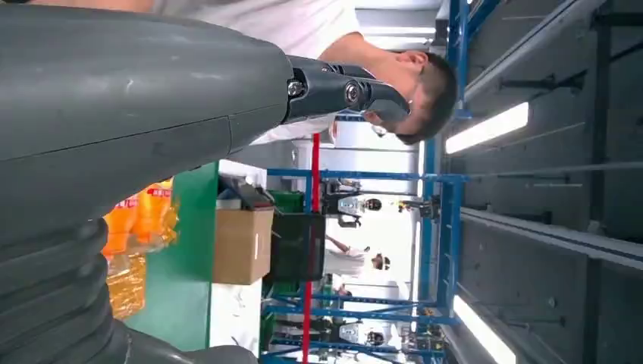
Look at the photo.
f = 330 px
So how far away from us is the surface at (229,232) in this picture (centimetres)?
Answer:
Approximately 94.9 cm.
